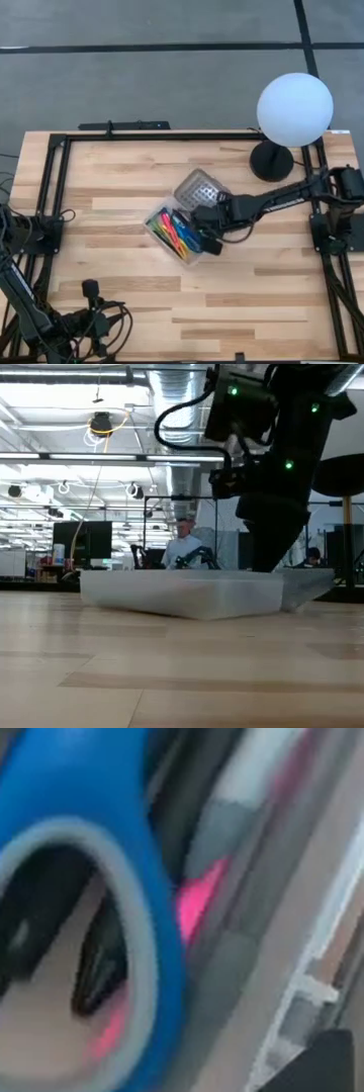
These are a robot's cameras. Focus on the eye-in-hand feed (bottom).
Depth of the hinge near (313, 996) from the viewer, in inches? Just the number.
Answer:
5.4
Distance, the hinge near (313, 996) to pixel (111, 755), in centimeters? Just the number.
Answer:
5.5
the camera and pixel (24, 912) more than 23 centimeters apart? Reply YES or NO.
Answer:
NO
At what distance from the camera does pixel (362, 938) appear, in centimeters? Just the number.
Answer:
13.8
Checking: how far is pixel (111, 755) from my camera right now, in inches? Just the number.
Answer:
4.6
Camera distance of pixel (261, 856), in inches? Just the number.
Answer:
5.3
